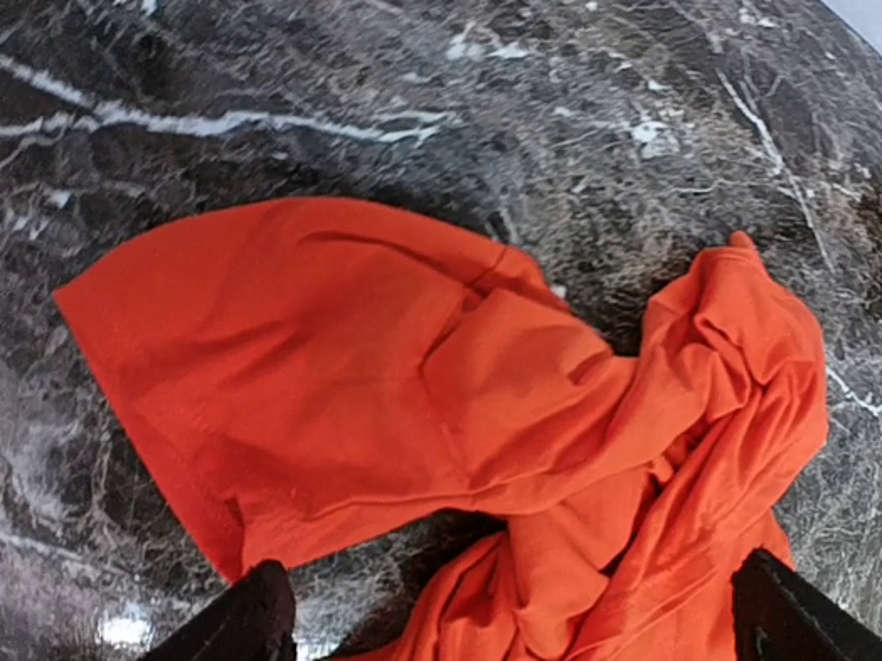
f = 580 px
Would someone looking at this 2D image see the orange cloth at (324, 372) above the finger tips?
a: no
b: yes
b
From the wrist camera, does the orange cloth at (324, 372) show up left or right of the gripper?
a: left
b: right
a
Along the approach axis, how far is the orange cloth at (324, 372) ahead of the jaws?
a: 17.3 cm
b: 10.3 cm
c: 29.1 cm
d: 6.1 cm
b
